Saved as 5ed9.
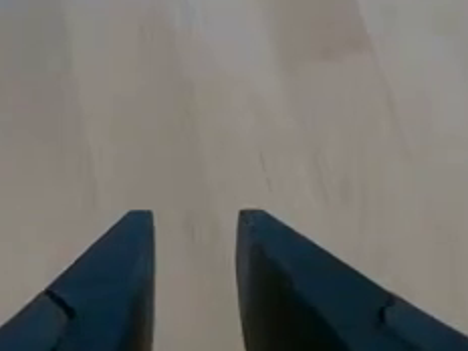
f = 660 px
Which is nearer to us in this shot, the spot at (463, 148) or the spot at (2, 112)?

The spot at (2, 112).

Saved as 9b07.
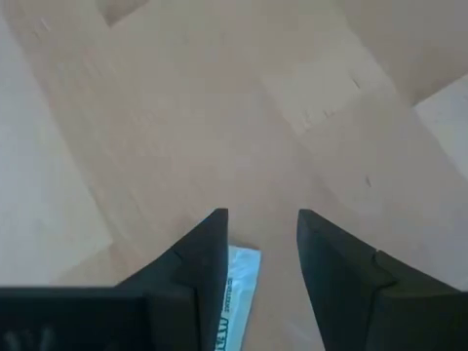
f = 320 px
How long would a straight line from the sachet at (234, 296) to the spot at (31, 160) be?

~115 mm.

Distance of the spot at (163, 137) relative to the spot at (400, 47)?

~107 mm.

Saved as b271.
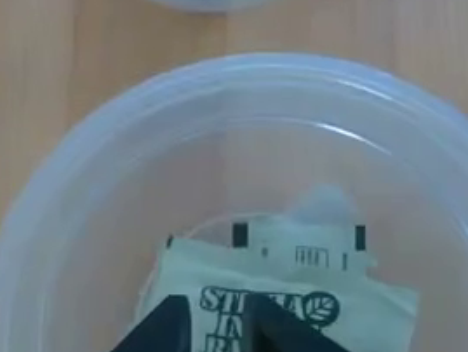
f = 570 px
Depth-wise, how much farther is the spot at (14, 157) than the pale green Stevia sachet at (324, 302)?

~33 mm.

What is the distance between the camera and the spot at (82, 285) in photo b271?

~129 mm.

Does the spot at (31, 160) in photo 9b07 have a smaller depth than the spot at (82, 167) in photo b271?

Nope.

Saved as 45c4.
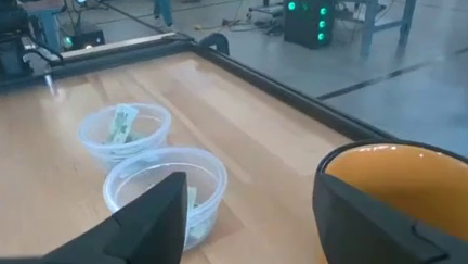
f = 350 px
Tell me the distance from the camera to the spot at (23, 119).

~537 mm.

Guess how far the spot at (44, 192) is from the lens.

~366 mm.

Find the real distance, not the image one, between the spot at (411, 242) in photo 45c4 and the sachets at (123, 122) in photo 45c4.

~389 mm.

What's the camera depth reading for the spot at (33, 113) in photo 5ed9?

~281 mm.

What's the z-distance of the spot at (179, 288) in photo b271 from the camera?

~137 mm.

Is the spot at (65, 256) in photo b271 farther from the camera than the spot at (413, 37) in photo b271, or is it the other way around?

The spot at (413, 37) in photo b271.

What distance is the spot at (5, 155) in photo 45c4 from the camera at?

~440 mm.

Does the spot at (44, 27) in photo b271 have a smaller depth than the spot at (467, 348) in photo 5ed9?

Nope.

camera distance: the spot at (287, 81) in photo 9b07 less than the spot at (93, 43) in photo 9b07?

Yep.

